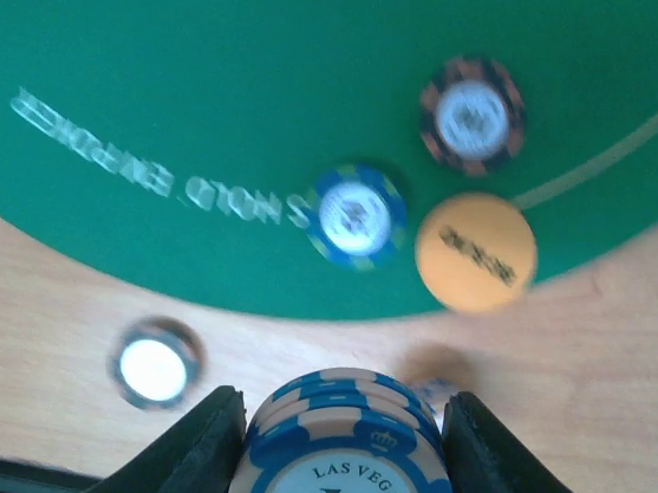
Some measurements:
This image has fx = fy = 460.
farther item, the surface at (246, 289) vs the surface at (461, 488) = The surface at (246, 289)
